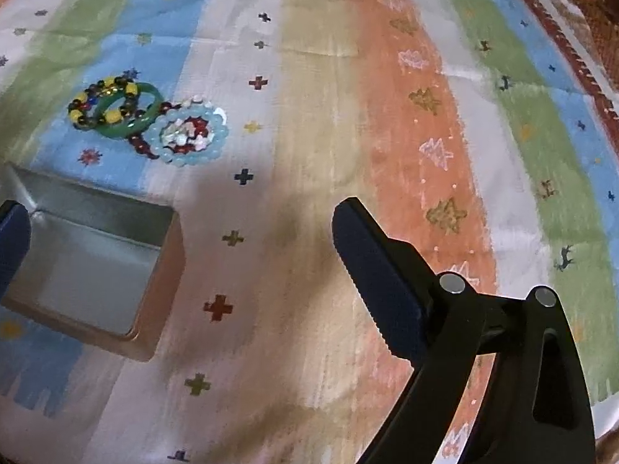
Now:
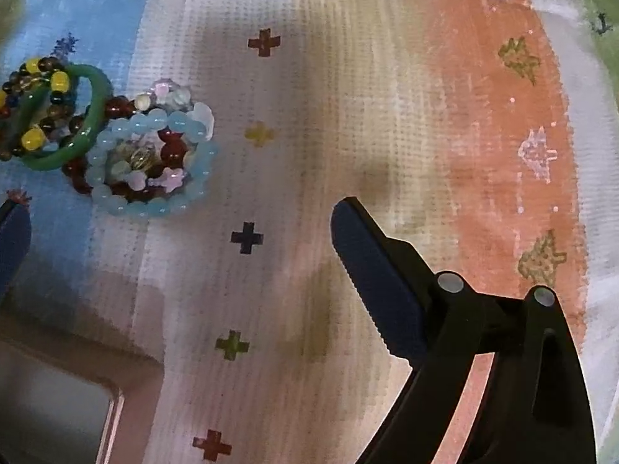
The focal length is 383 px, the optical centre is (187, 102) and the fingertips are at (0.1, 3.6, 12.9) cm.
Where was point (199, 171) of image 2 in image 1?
[216, 141]
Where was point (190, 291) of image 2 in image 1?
[207, 206]
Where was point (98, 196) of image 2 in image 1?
[154, 149]
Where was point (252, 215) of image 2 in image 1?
[246, 165]
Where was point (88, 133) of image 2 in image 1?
[147, 119]
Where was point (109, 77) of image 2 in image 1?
[161, 93]
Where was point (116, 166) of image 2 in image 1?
[166, 135]
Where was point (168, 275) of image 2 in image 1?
[193, 196]
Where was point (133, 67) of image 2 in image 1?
[177, 89]
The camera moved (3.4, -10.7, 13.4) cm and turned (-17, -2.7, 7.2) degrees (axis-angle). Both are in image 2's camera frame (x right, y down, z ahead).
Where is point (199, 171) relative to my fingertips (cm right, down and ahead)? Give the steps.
Same point in image 1: (216, 141)
Lens distortion: small
With the camera's turn undone = (216, 141) rotated by (17, 2.7, -7.2) degrees = (232, 21)
Disparity in y = 21 - 171 = -150 px
Pixels from centre = 21 - 102 = -81 px
Depth = (focal length * move down - pixels from centre * move ahead) / disparity = (383 * (-10.7) - (-81) * 13.4) / (-150) = (-4098.1 - (-1085.4)) / (-150) = -3012.7 / (-150) = 20.1 cm
Right of the camera = (x - centre x) * depth / focal length = (199 - 187) * 20.1 / 383 = 0.6 cm
Down from the camera = (y - centre y) * depth / focal length = (171 - 102) * 20.1 / 383 = 3.6 cm
From the fingertips = (right, down, depth) - fingertips = (0.6, 3.6, 20.1) - (0.1, 3.6, 12.9) = (0.5, 0.0, 7.2) cm
If I closed now, would that point be between the fingertips? no
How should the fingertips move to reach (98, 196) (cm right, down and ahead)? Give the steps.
Same point in image 1: (154, 149)
Lens distortion: small
With the camera's turn undone = (154, 149) rotated by (17, 2.7, -7.2) degrees = (171, 37)
Disparity in y = 37 - 196 = -159 px
Pixels from centre = 37 - 102 = -65 px
Depth = (focal length * move down - pixels from centre * move ahead) / disparity = (383 * (-10.7) - (-65) * 13.4) / (-159) = (-4098.1 - (-871)) / (-159) = -3227.1 / (-159) = 20.3 cm
Right of the camera ~ -4.9 cm
Down from the camera ~ 5.2 cm
From the fingertips = (right, down, depth) - fingertips = (-4.9, 5.2, 20.3) - (0.1, 3.6, 12.9) = (-5.0, 1.6, 7.4) cm
If I closed now, would that point be between the fingertips? no
